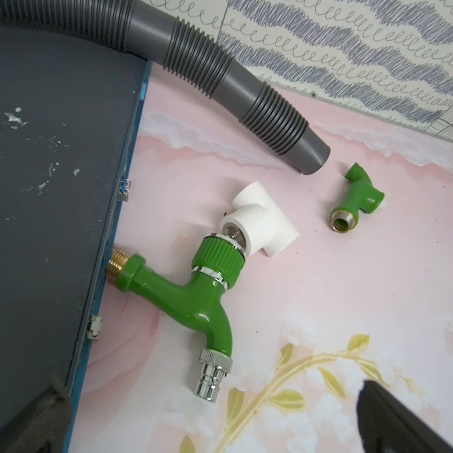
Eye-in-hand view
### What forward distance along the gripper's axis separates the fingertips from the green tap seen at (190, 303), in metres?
~0.108 m

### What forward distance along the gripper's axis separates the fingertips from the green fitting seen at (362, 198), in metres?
~0.256 m

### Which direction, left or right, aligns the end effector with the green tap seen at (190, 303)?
left

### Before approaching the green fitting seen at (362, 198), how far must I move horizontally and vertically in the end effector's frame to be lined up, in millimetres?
right by 169 mm, then down by 35 mm

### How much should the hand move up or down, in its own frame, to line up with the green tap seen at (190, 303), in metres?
down by 0.054 m

